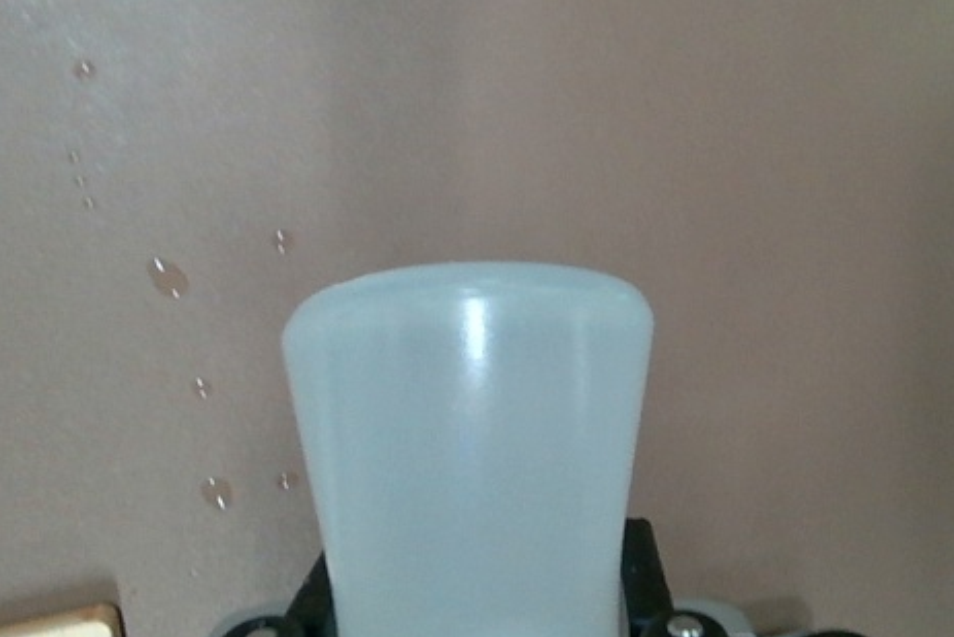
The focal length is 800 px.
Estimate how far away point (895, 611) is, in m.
0.48
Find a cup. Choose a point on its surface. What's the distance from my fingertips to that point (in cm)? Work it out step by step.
Where the fingertips would meet: at (494, 555), depth ≈ 16.4 cm
Cup: at (466, 394), depth ≈ 12.4 cm
Forward = object depth - fingertip depth = 12.4 - 16.4 = -4.0 cm
Right of the fingertips ≈ -0.2 cm
Down from the fingertips ≈ -4.0 cm
Total distance = √(forward² + right² + down²) = √((-4.0)² + (-0.2)² + (-4.0)²) = 5.7 cm
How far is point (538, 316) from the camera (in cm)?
12.7
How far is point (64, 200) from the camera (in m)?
0.31
